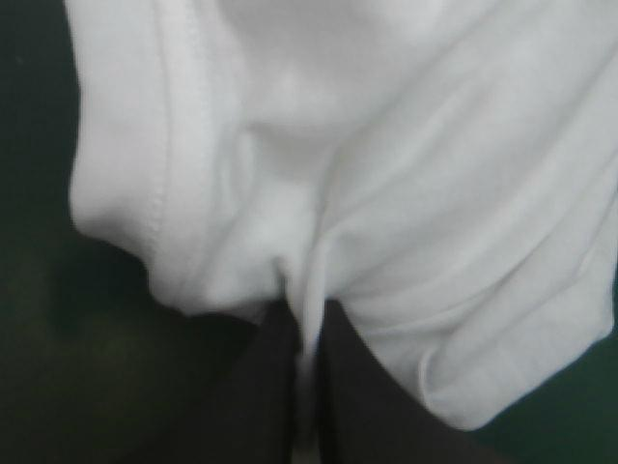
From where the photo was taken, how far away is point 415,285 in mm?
122

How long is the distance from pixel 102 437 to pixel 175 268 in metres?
0.05

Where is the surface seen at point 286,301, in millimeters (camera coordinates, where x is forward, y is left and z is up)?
(111, 4, -22)

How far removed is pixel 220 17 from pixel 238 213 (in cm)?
4.2

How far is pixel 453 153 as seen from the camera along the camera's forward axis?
11.8 centimetres

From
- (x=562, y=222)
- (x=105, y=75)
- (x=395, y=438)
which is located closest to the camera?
(x=395, y=438)

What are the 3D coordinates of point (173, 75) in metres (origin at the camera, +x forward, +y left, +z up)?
(0.101, 0.028, 0.028)

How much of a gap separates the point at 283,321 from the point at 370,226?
30 millimetres

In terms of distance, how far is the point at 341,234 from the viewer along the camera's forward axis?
0.11 metres

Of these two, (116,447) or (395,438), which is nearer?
(395,438)

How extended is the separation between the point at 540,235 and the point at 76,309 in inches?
4.72

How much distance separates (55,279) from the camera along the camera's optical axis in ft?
0.36

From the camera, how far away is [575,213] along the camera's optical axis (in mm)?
137

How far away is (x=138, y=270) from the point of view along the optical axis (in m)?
0.11

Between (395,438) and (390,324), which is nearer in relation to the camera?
(395,438)

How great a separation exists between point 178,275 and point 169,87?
40 mm

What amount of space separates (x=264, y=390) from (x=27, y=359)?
2.58 inches

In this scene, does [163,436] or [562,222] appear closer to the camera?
[163,436]

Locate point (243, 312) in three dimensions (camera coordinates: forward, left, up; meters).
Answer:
(0.112, 0.014, -0.024)

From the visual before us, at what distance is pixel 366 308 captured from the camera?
121 mm

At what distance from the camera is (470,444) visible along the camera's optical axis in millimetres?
63

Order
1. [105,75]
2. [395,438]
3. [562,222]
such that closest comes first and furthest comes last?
1. [395,438]
2. [105,75]
3. [562,222]

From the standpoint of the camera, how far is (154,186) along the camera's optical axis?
10.1cm
